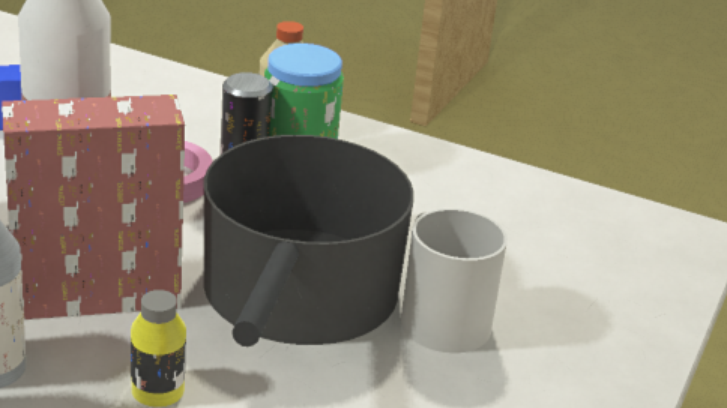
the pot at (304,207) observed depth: 135.1 cm
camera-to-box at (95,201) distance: 114.6 cm
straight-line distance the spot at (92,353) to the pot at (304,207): 29.3 cm
